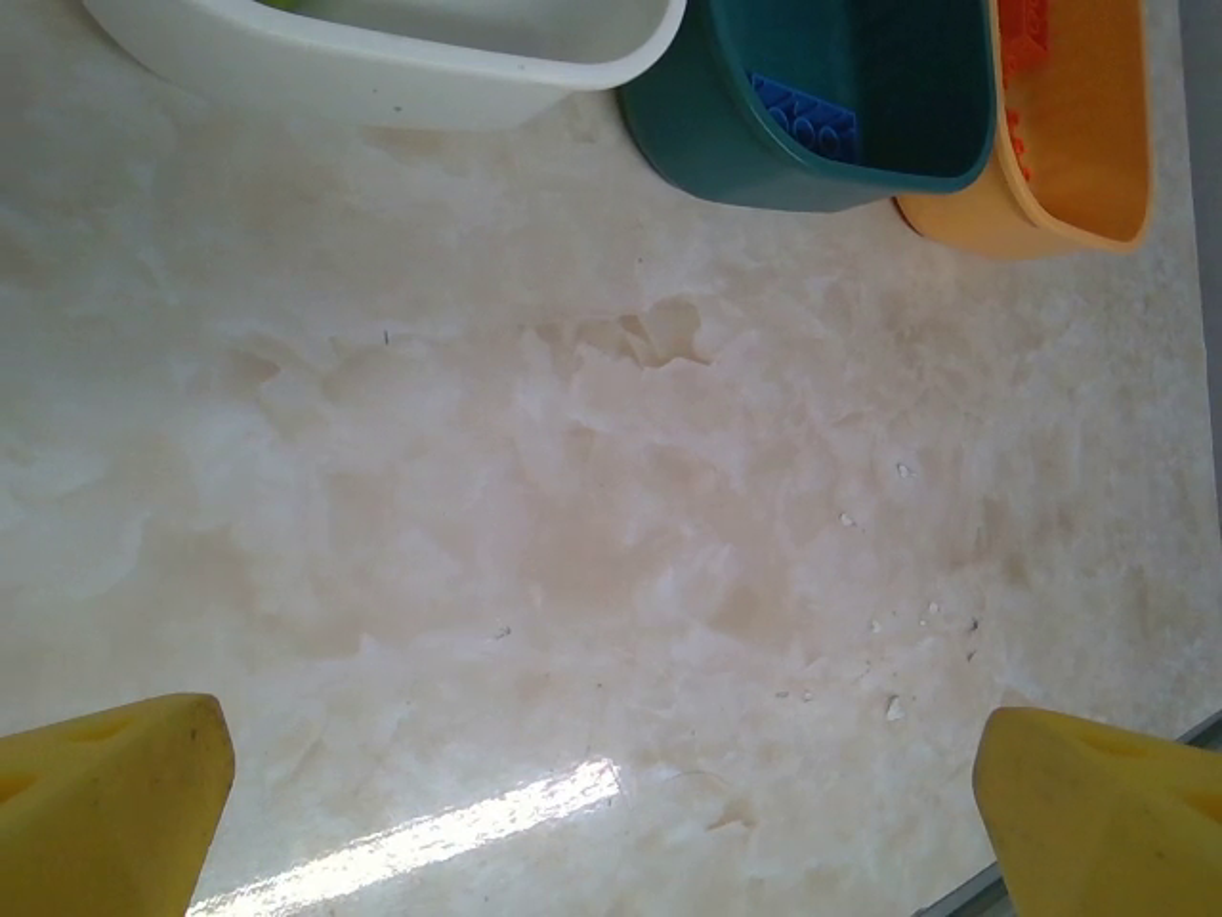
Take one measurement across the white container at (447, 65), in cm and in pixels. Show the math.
Real span ≈ 13.0 cm
Edge pixels: (146, 64), (650, 64)
Apparent span = 650 - 146 = 504 px
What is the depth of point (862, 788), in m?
0.343
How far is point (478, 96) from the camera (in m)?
0.200
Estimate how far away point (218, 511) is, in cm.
19.9
